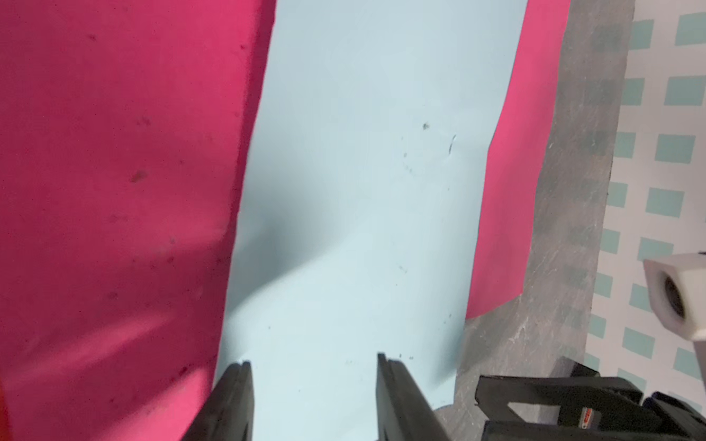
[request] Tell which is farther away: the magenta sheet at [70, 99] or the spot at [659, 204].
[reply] spot at [659, 204]
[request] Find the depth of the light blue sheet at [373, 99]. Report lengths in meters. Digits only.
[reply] 0.125
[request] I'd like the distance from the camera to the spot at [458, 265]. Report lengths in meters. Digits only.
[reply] 0.198
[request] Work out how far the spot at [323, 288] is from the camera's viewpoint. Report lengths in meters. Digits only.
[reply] 0.130
